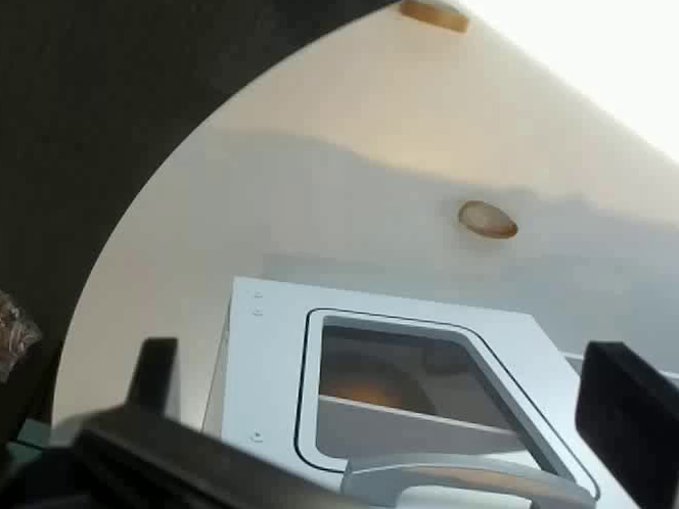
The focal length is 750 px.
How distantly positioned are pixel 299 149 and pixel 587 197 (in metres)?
0.255

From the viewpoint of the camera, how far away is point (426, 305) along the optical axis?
0.633 meters

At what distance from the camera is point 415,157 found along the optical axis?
0.658 metres

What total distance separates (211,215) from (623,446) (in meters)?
0.537

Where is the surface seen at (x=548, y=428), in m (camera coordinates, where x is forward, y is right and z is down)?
(0.479, 0.126, 0.107)

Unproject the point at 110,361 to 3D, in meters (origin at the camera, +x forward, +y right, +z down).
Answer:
(0.698, -0.219, 0.103)

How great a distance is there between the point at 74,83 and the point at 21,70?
3.68 inches

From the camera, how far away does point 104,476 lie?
0.099 metres

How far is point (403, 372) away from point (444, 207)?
0.197 m

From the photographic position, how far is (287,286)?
61.3 centimetres

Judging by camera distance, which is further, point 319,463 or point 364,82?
point 364,82

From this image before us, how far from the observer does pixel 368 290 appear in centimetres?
70.0

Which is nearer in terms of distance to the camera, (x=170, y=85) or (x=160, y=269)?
(x=160, y=269)

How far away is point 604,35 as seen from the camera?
639 mm

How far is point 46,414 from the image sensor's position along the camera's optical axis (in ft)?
4.075

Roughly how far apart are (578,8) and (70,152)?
0.968 meters

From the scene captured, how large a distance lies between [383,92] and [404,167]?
0.220 ft

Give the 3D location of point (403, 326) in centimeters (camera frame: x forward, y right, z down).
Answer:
(58.5, 4.7, 5.5)

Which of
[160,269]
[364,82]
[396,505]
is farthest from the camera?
[160,269]

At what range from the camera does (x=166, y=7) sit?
1.254 m

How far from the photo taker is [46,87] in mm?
1277

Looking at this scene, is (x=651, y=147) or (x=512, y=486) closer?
(x=512, y=486)

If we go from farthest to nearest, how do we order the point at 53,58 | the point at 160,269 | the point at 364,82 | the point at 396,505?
1. the point at 53,58
2. the point at 160,269
3. the point at 364,82
4. the point at 396,505
